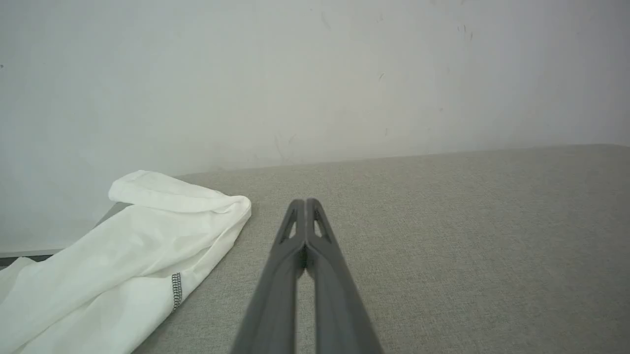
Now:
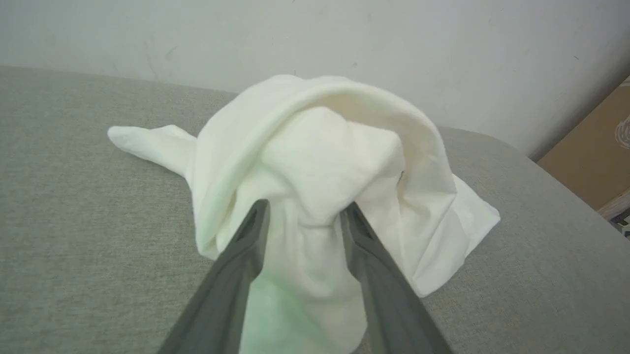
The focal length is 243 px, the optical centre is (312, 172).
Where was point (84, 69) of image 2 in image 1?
[235, 161]
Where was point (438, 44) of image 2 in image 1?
[521, 69]
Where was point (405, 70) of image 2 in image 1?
[491, 101]
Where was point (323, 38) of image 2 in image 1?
[406, 97]
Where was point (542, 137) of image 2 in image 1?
out of view
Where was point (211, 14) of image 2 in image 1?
[316, 104]
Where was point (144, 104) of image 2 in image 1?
[296, 188]
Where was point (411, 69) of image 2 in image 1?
[497, 98]
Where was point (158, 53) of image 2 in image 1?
[282, 140]
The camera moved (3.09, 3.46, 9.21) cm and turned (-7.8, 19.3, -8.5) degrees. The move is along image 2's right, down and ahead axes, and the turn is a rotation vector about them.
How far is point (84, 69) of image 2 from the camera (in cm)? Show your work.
Match in image 1: (235, 161)
Lens distortion: too large to triangulate
Estimated depth ≈ 40.2 cm
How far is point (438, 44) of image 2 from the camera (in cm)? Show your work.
Match in image 1: (521, 69)
Lens distortion: too large to triangulate
Estimated depth ≈ 52.1 cm
